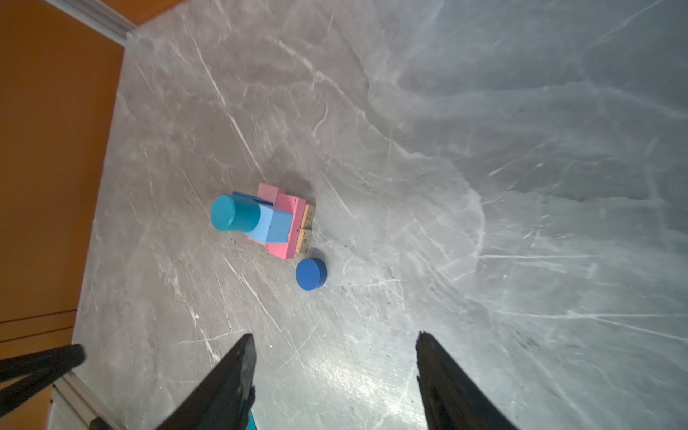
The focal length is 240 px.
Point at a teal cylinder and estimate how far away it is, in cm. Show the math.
Pixel: (235, 214)
Endpoints: (211, 211), (259, 214)
Span in pixels = sqrt((259 - 211)^2 + (214 - 211)^2) = 48 px
Actual span ≈ 4.0 cm
Distance = focal length * actual span / span in pixels = 240 * 4.0 / 48 = 20.0 cm
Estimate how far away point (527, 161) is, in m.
0.18
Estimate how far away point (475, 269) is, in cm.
19.2
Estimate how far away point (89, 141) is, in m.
0.53
